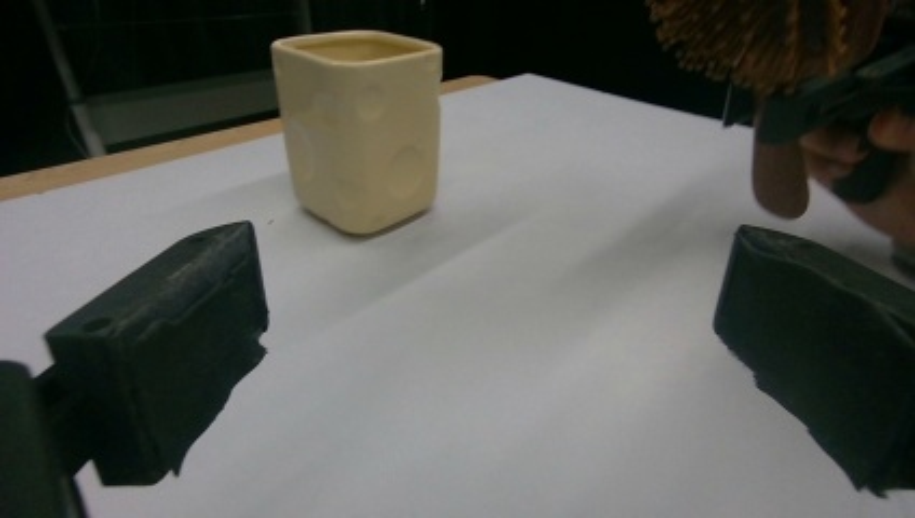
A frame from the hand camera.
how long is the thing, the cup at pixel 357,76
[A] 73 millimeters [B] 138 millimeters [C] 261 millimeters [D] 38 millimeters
B
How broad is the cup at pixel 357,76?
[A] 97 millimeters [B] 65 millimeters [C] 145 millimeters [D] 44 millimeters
A
